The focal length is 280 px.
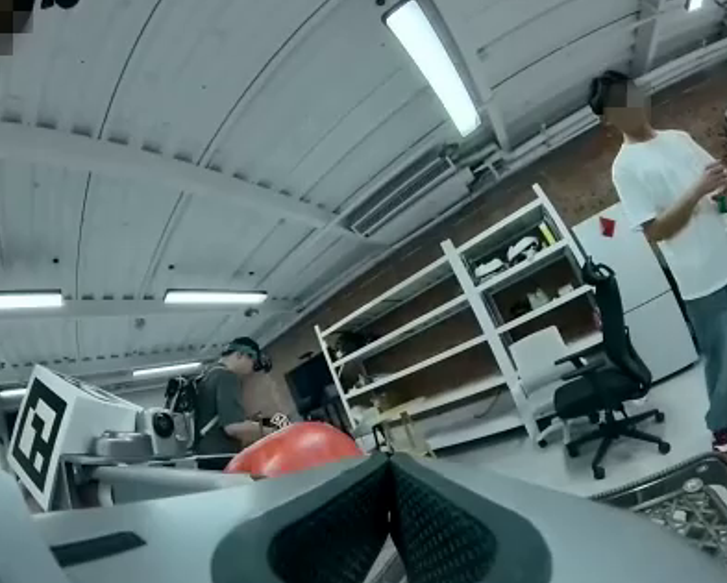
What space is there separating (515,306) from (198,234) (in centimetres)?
315.3

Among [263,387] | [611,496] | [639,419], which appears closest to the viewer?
[611,496]

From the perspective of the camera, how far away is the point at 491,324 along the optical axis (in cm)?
231.2

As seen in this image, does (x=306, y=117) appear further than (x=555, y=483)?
Yes

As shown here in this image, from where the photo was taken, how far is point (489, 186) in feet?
9.777

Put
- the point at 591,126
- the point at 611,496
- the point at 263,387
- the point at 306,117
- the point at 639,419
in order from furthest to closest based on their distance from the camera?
the point at 263,387, the point at 591,126, the point at 306,117, the point at 639,419, the point at 611,496

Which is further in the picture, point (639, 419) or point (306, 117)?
point (306, 117)

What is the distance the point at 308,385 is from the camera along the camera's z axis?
405.4 cm

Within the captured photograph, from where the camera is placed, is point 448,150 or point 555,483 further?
point 448,150

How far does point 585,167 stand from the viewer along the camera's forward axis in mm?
2408

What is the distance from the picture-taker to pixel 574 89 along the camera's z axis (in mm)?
2253

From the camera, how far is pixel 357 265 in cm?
407.9

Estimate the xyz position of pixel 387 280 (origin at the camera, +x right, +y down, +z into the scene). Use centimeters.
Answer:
(32.9, -15.5, 383.1)

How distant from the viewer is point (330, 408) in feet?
12.448

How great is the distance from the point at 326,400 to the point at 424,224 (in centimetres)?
277.0

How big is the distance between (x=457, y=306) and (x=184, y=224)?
2.746m

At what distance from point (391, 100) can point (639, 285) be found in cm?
248.3

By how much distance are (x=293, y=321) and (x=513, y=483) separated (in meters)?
4.981

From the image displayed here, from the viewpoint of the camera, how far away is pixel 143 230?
2199 mm

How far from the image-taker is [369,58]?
1.628 meters

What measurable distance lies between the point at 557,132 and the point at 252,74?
2762mm

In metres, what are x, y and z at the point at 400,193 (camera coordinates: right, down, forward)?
(0.374, -1.026, 2.836)

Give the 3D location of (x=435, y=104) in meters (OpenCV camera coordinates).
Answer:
(0.590, -1.626, 2.151)
